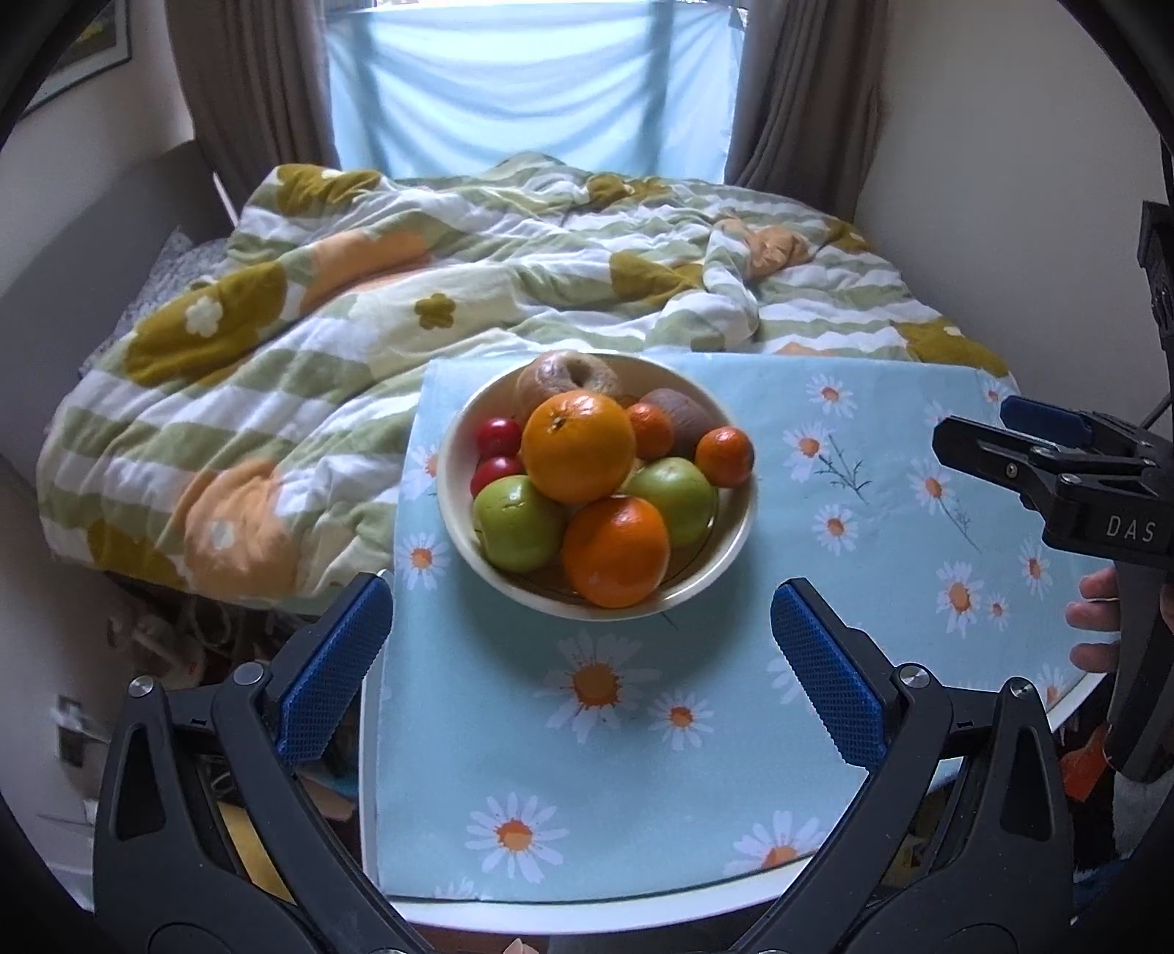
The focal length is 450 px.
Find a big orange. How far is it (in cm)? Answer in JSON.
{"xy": [580, 439], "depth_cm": 21.2}
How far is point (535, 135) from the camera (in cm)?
119.6
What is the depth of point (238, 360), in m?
0.59
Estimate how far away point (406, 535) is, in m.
0.28
